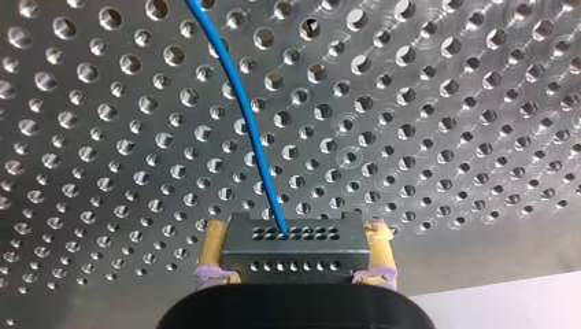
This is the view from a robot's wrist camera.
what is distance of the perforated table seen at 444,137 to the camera 211 mm.
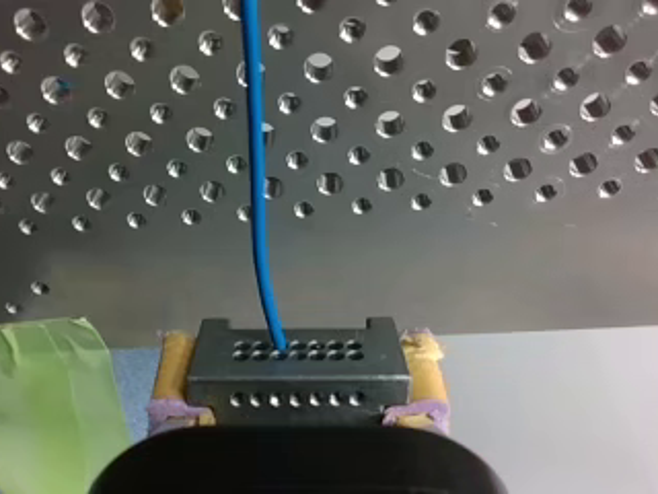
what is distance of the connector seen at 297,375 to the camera 108 mm.
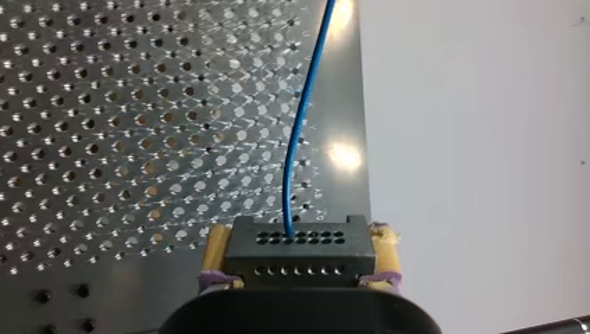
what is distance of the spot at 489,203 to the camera 427 mm.
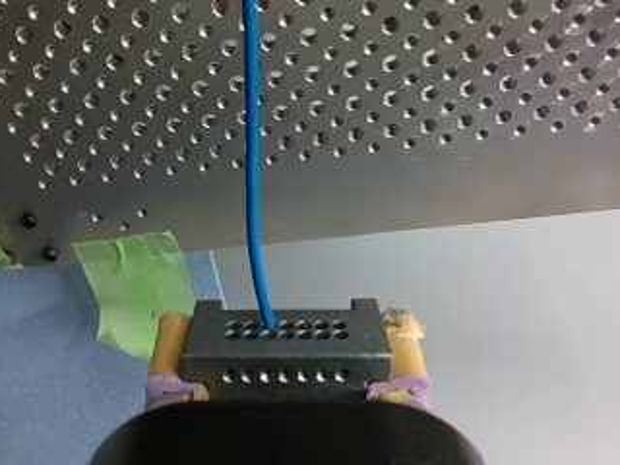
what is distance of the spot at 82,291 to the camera 434 mm.
